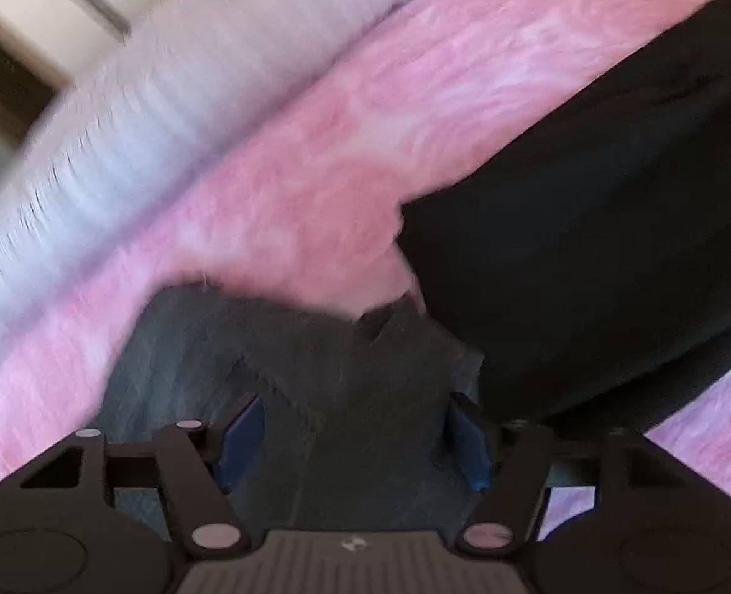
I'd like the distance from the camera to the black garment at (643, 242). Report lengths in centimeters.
Around 18.2 cm.
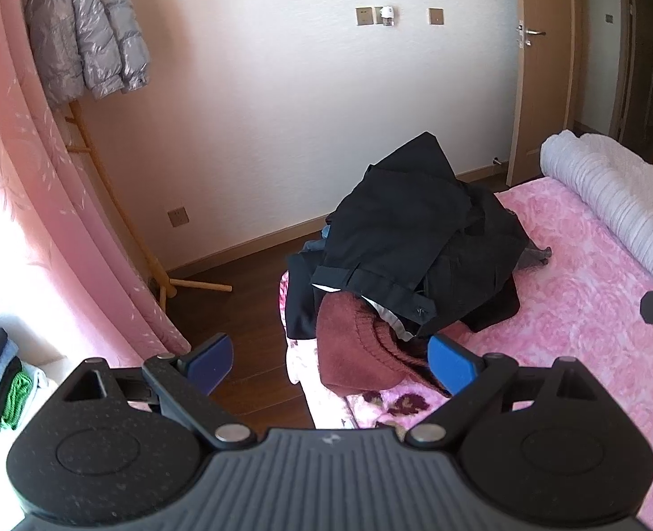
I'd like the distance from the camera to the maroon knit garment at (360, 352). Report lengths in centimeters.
Around 42.6 cm.
